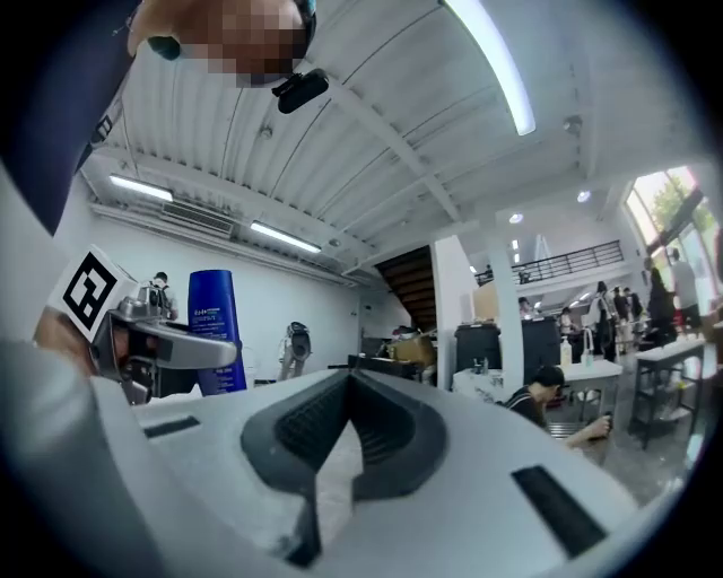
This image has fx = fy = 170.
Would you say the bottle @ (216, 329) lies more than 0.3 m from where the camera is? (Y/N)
N

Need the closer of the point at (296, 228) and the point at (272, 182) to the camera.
The point at (272, 182)

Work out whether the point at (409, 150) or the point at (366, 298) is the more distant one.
The point at (366, 298)

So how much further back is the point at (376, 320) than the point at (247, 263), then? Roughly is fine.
Around 2.1 m

